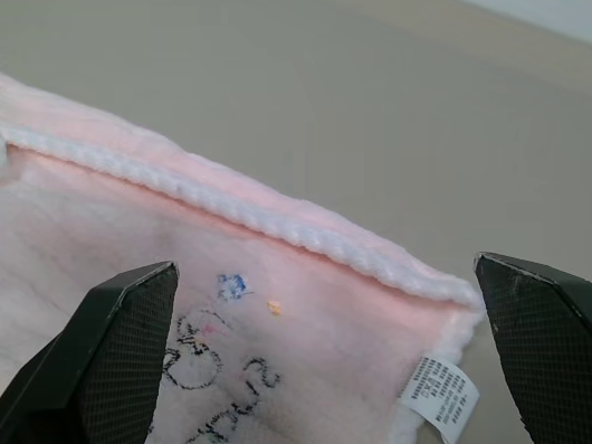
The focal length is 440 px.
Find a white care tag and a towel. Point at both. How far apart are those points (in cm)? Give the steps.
White care tag: pixel (440, 391), depth ≈ 14.7 cm
Towel: pixel (306, 322), depth ≈ 16.3 cm
Offset in the image plane ≈ 4.9 cm
Depth offset = 16.3 - 14.7 = 1.6 cm
Distance = √(offset in the image plane² + depth offset²) = √(4.9² + 1.6²) = 5.2 cm
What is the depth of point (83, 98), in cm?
25.7
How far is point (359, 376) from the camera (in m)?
0.150
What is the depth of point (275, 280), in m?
0.175
